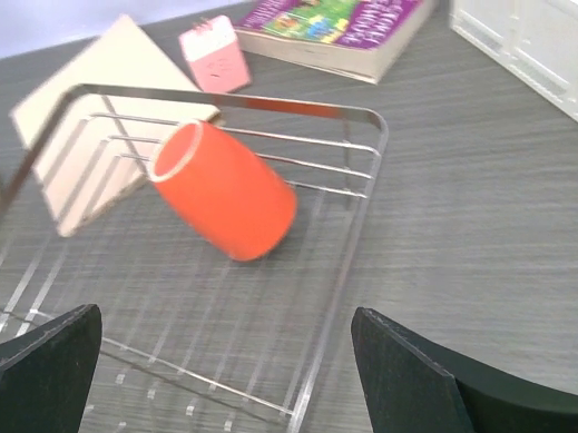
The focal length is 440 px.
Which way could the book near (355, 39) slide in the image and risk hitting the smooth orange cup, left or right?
Left
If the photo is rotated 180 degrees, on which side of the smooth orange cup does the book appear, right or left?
Left
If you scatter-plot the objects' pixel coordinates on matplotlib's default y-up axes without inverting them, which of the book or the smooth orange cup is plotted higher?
The smooth orange cup
